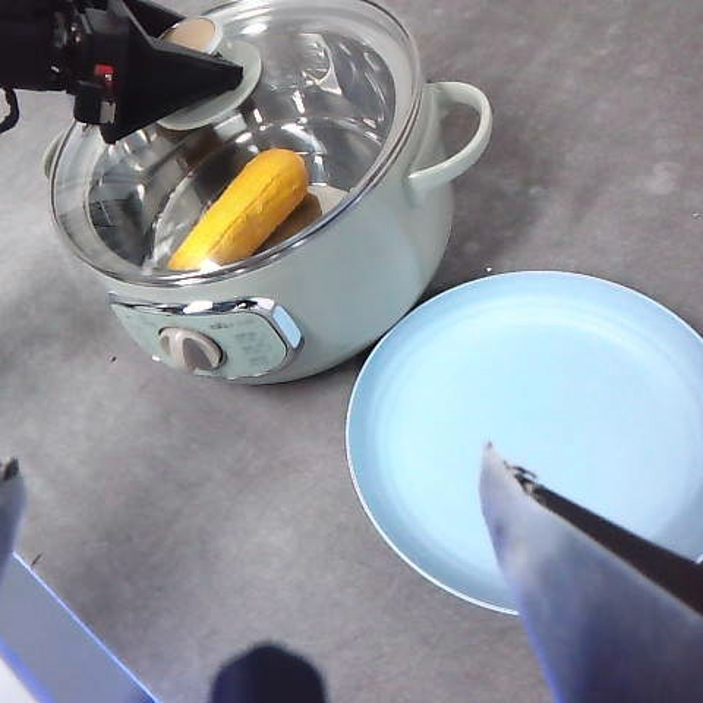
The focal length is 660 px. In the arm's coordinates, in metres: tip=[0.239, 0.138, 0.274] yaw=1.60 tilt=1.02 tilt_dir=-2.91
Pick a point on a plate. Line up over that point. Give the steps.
Plate: pixel (539, 426)
Where the gripper would land: (411, 687)
Error right in the image: about 0.091 m
Error up in the image: about 0.128 m
Image right, in the arm's axes = (cos(yaw), sin(yaw)) = (cos(1.60), sin(1.60)) = (-0.029, 1.000)
Image up, in the arm's axes = (-sin(yaw), cos(yaw)) = (-1.000, -0.029)
Move = error right * image right + error up * image up = 0.091 * (-0.029, 1.000) + 0.128 * (-1.000, -0.029) = (-0.131, 0.087) m
New position = tip + move = (0.239, 0.138) + (-0.131, 0.087) = (0.108, 0.225) m
Distance to move = sqrt((-0.131)^2 + 0.087^2) = 0.157 m
Lined up before moving (within 0.02 m)? 0.157 >= 0.02, so no
